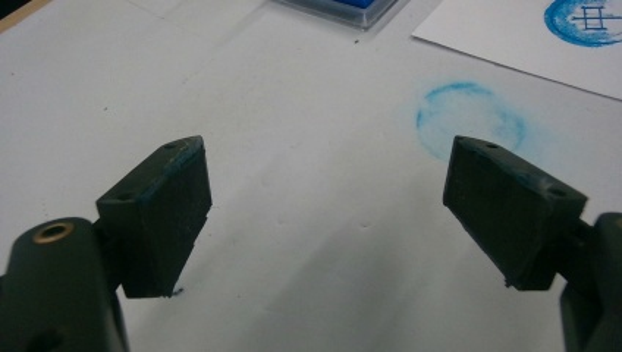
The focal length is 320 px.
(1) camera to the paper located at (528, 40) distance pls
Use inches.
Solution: 6.5 in
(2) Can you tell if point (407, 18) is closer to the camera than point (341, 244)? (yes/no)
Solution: no
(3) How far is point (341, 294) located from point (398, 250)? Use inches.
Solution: 1.1 in
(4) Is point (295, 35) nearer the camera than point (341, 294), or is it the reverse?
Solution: point (341, 294)
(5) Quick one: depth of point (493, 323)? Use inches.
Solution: 4.2 in
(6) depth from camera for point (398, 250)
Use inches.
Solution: 4.9 in
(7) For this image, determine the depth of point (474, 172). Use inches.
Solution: 3.4 in
